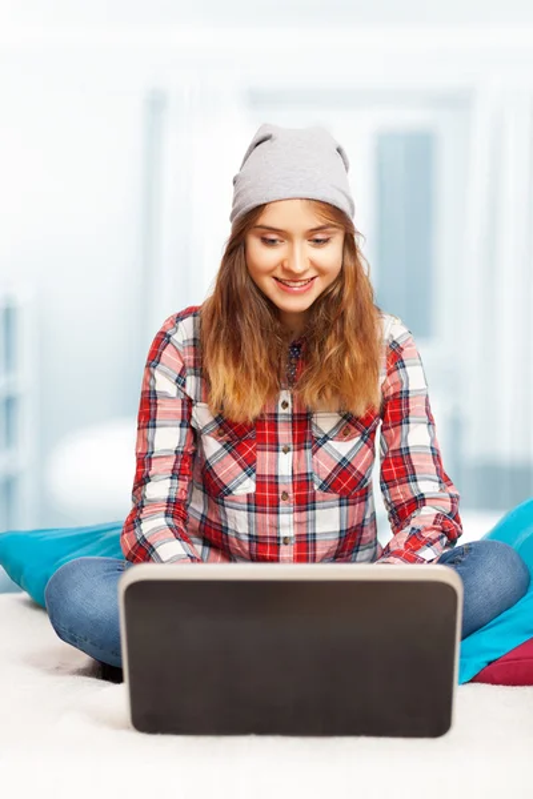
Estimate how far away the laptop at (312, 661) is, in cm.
192.5
